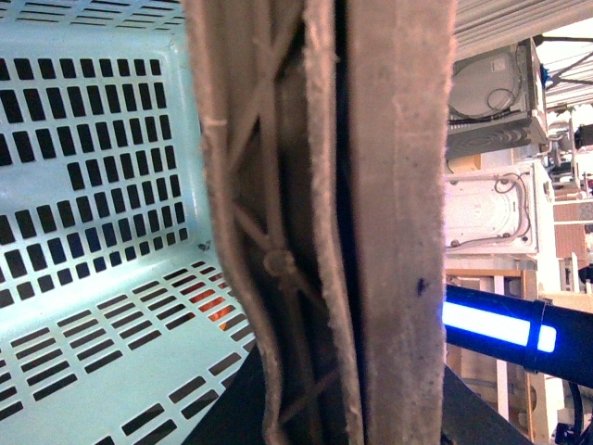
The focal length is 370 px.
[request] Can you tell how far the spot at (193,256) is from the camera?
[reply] Approx. 0.188 metres
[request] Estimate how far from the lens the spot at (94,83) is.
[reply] Approx. 0.145 metres
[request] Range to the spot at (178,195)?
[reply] Approx. 0.182 metres
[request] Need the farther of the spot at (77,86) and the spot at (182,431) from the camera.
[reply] The spot at (77,86)
